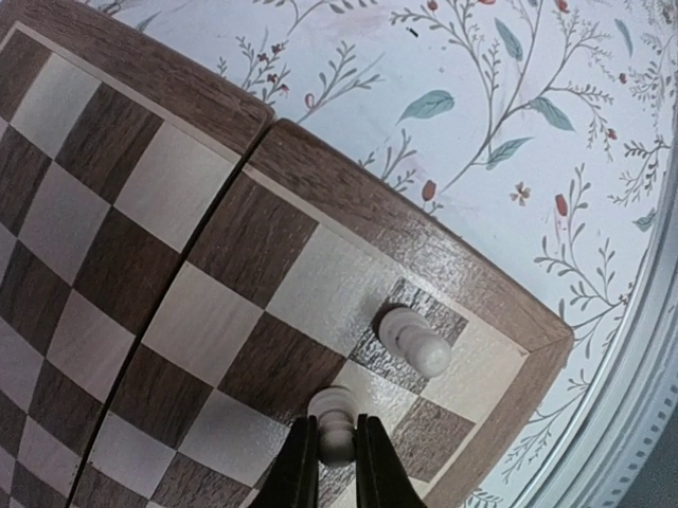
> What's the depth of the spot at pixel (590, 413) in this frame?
15.8 cm.
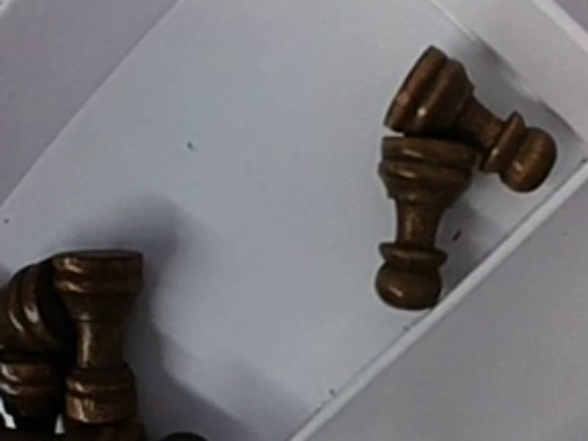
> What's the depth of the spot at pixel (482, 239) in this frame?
11.3 cm.
